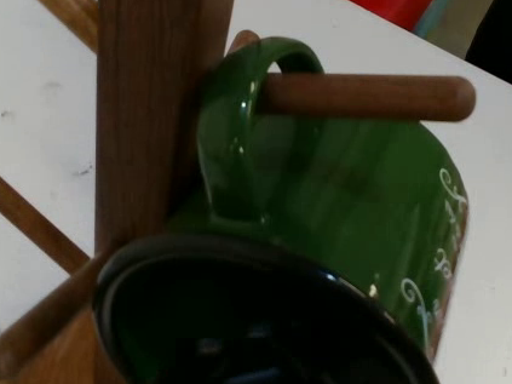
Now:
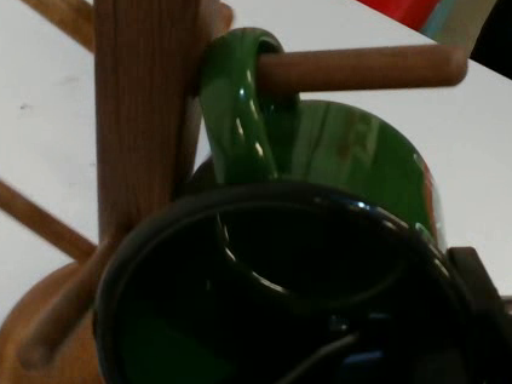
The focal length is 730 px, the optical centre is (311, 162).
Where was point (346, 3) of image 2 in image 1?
[338, 3]
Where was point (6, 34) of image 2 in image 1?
out of view
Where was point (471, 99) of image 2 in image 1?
hidden
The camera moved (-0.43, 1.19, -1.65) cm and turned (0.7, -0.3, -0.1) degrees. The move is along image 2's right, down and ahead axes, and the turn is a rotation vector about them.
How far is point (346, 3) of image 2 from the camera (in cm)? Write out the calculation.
Match in image 1: (338, 3)
Lens distortion: small
Without the rotation = (338, 3) rotated by (-0.7, 0.3, 0.1) degrees = (342, 12)
Disparity in y = 12 - 3 = 9 px, too small to triangulate
Depth by eye ~ 65.3 cm
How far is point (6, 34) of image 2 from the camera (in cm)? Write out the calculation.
Match in image 1: out of view, so can't triangulate
Depth by eye ~ 54.2 cm
